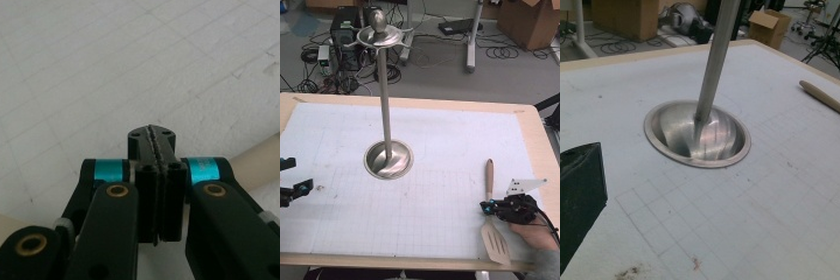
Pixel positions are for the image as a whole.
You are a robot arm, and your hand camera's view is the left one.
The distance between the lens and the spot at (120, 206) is six centimetres.
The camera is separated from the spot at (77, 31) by eighteen centimetres.
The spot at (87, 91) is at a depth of fifteen centimetres.
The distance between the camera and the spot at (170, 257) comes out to ten centimetres.
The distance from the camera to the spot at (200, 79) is fourteen centimetres.
